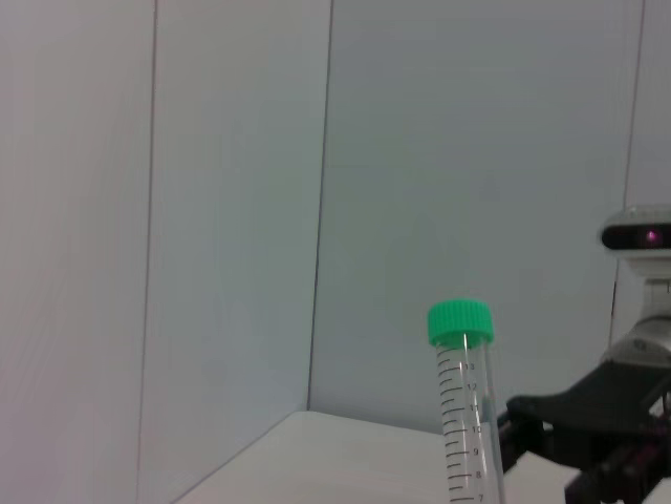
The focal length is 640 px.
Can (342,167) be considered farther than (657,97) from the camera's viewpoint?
Yes

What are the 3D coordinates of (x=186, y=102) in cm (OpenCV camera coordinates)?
(-11.9, -12.8, 54.0)

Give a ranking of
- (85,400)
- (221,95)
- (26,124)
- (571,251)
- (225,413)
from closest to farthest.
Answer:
(26,124) < (85,400) < (221,95) < (225,413) < (571,251)

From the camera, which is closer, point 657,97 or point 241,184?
point 241,184

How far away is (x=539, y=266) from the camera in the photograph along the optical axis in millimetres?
783

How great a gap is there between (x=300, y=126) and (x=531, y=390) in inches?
17.09

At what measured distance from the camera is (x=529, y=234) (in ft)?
2.563

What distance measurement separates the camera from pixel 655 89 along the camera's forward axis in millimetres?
721

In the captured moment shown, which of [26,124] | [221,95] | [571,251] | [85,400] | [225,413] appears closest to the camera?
[26,124]

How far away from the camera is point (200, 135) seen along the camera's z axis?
565 mm

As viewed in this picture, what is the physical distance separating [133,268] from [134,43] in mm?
169

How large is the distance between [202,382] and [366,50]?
0.458 metres

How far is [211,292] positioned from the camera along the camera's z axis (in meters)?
0.621

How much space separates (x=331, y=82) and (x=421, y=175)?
0.169m

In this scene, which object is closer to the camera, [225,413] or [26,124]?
[26,124]

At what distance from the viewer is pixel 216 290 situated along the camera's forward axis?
629 mm

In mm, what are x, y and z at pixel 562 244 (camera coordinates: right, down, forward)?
(281, -13, 772)

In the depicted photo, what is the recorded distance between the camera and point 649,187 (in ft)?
2.414

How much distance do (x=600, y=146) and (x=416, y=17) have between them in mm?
268

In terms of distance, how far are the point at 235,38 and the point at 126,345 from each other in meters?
0.297

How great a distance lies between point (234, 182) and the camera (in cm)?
63.2

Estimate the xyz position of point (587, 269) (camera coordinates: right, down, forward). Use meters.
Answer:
(0.309, 0.017, 0.768)

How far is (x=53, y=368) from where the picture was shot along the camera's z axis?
442 millimetres
